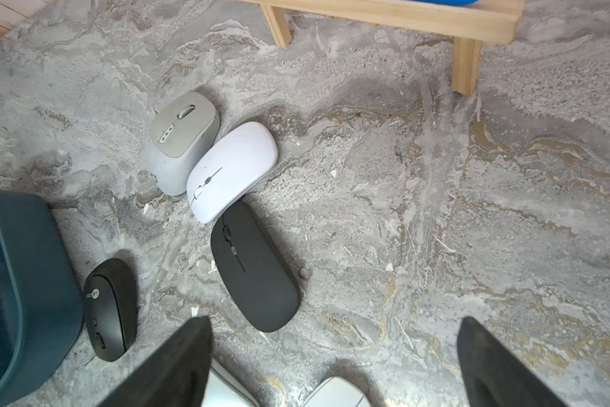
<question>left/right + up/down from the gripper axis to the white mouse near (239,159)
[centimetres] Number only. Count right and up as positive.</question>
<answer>[-9.3, -4.0]</answer>
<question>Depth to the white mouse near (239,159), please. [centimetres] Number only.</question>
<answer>28.8</answer>
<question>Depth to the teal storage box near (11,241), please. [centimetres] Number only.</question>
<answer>34.1</answer>
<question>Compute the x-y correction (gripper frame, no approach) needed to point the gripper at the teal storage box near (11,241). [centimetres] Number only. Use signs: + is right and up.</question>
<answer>[-36.8, -14.1]</answer>
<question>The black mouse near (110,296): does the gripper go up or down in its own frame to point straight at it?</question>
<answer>down</answer>
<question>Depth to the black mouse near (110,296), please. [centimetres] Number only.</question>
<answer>32.7</answer>
